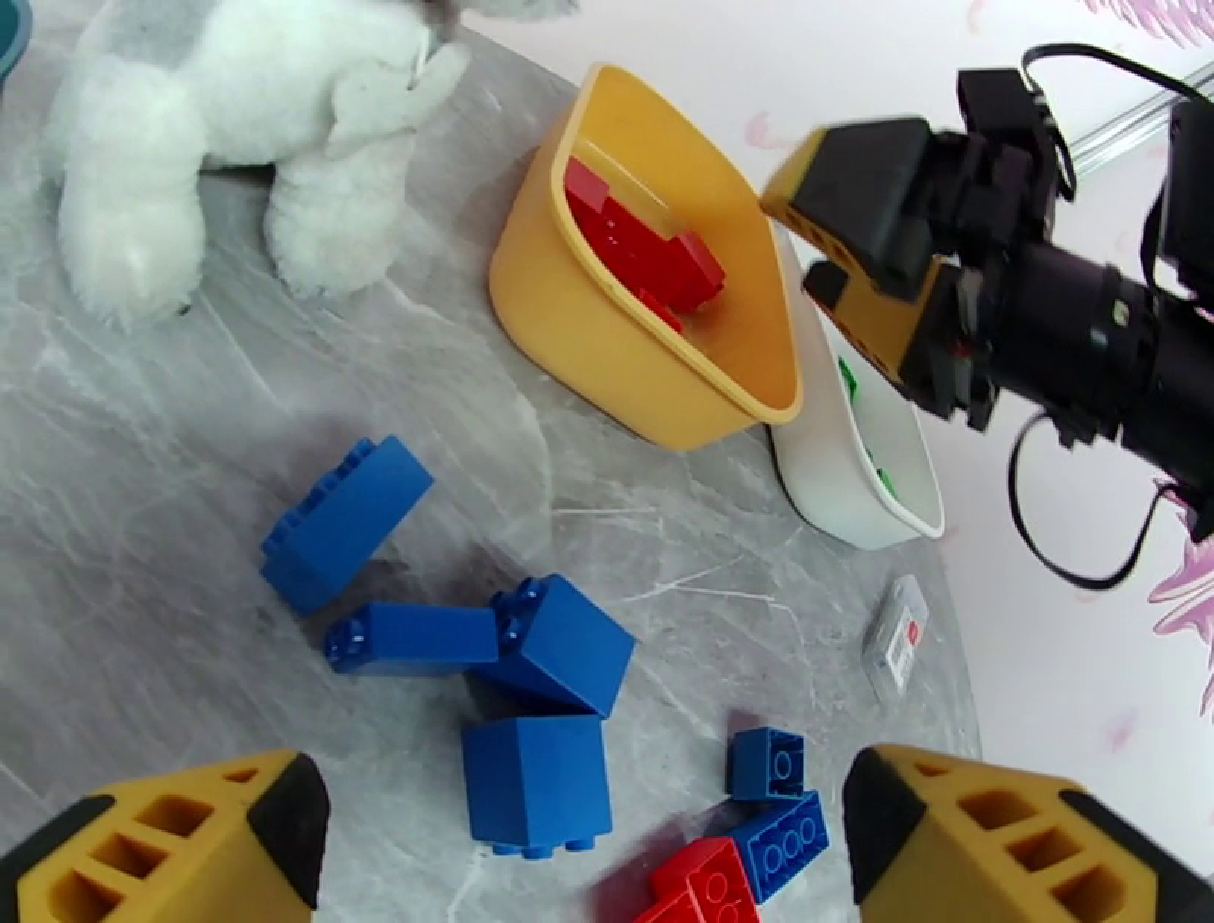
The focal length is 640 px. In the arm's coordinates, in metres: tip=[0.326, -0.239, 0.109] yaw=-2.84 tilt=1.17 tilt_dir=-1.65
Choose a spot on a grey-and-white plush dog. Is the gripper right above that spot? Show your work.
Grey-and-white plush dog: pixel (228, 137)
Going straight down, the gripper lands at: (356, 788)
Error right in the image ≈ -0.099 m
Error up in the image ≈ 0.145 m
Image right, in the arm's axes = (cos(yaw), sin(yaw)) = (cos(-2.84), sin(-2.84)) = (-0.955, -0.297)
Image up, in the arm's axes = (-sin(yaw), cos(yaw)) = (0.297, -0.955)
Move = error right * image right + error up * image up = -0.099 * (-0.955, -0.297) + 0.145 * (0.297, -0.955) = (0.138, -0.109) m
Target = tip + move = (0.326, -0.239) + (0.138, -0.109) = (0.464, -0.348) m
Length of the move = sqrt(0.138^2 + (-0.109)^2) = 0.176 m
Lined up (within 0.02 m)? 0.176 >= 0.02, so no
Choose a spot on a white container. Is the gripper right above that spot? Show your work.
White container: pixel (850, 471)
Going straight down, the gripper lands at: (356, 788)
Error right in the image ≈ 0.240 m
Error up in the image ≈ 0.176 m
Image right, in the arm's axes = (cos(yaw), sin(yaw)) = (cos(-2.84), sin(-2.84)) = (-0.955, -0.297)
Image up, in the arm's axes = (-sin(yaw), cos(yaw)) = (0.297, -0.955)
Move = error right * image right + error up * image up = 0.240 * (-0.955, -0.297) + 0.176 * (0.297, -0.955) = (-0.177, -0.239) m
Target = tip + move = (0.326, -0.239) + (-0.177, -0.239) = (0.149, -0.478) m
Length of the move = sqrt((-0.177)^2 + (-0.239)^2) = 0.297 m
Lined up (within 0.02 m)? 0.297 >= 0.02, so no
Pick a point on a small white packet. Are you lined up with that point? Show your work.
Small white packet: pixel (896, 638)
Going straight down, the gripper lands at: (356, 788)
Error right in the image ≈ 0.351 m
Error up in the image ≈ 0.101 m
Image right, in the arm's axes = (cos(yaw), sin(yaw)) = (cos(-2.84), sin(-2.84)) = (-0.955, -0.297)
Image up, in the arm's axes = (-sin(yaw), cos(yaw)) = (0.297, -0.955)
Move = error right * image right + error up * image up = 0.351 * (-0.955, -0.297) + 0.101 * (0.297, -0.955) = (-0.305, -0.201) m
Target = tip + move = (0.326, -0.239) + (-0.305, -0.201) = (0.021, -0.440) m
Length of the move = sqrt((-0.305)^2 + (-0.201)^2) = 0.365 m
Lined up (within 0.02 m)? 0.365 >= 0.02, so no
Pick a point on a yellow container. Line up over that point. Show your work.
Yellow container: pixel (607, 349)
Going straight down, the gripper lands at: (356, 788)
Error right in the image ≈ 0.063 m
Error up in the image ≈ 0.168 m
Image right, in the arm's axes = (cos(yaw), sin(yaw)) = (cos(-2.84), sin(-2.84)) = (-0.955, -0.297)
Image up, in the arm's axes = (-sin(yaw), cos(yaw)) = (0.297, -0.955)
Move = error right * image right + error up * image up = 0.063 * (-0.955, -0.297) + 0.168 * (0.297, -0.955) = (-0.010, -0.179) m
Target = tip + move = (0.326, -0.239) + (-0.010, -0.179) = (0.316, -0.418) m
Length of the move = sqrt((-0.010)^2 + (-0.179)^2) = 0.179 m
Lined up before the move (within 0.02 m)? 0.179 >= 0.02, so no
